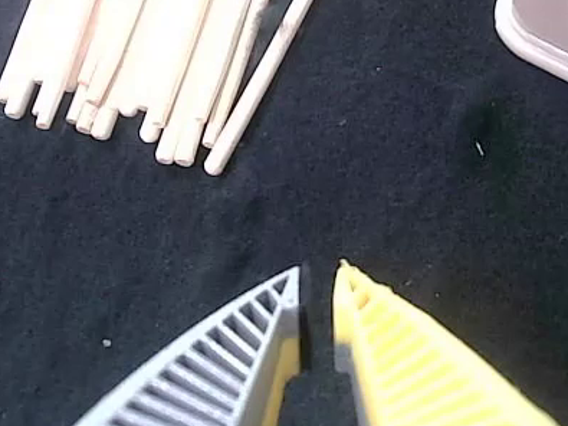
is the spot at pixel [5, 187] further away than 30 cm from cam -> No.
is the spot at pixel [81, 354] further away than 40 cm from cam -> No.
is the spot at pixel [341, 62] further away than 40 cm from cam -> No.
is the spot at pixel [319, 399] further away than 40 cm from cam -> No.
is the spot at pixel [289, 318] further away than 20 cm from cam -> No.
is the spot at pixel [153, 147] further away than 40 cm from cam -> No.
